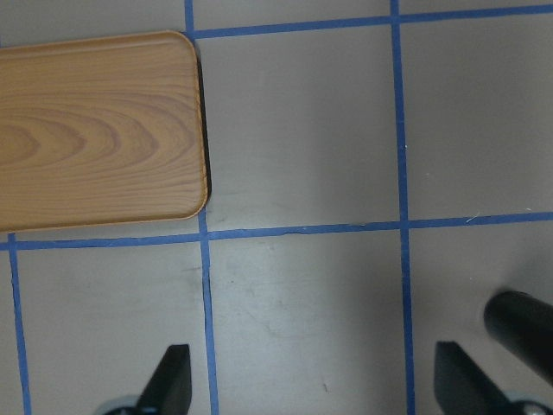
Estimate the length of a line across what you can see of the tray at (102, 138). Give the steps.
Physical size ≈ 22.0 cm
Edge pixels: (91, 39), (105, 223)
Apparent size = sqrt((105 - 91)^2 + (223 - 39)^2) = 185 px
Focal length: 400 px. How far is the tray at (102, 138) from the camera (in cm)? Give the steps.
Depth = focal length * physical size / apparent size = 400 * 22.0 / 185 = 47.6 cm
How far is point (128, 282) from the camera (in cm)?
49.3
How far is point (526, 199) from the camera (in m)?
0.47
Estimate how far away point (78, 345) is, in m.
0.50
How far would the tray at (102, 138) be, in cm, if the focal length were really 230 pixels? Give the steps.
Depth = focal length * physical size / apparent size = 230 * 22.0 / 185 = 27.4 cm
